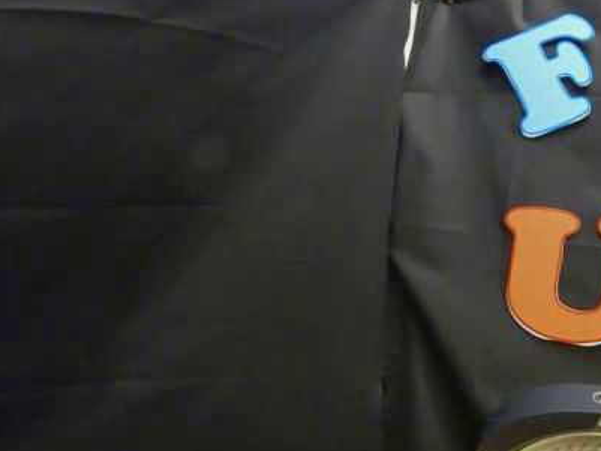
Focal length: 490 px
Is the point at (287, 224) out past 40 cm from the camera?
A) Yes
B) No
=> A
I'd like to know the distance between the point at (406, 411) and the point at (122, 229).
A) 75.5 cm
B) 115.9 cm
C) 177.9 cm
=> A
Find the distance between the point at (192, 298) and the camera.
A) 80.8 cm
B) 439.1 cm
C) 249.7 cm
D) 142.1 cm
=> A
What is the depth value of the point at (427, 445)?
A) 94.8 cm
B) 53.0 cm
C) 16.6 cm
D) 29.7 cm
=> A
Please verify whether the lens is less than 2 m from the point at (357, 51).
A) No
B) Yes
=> B
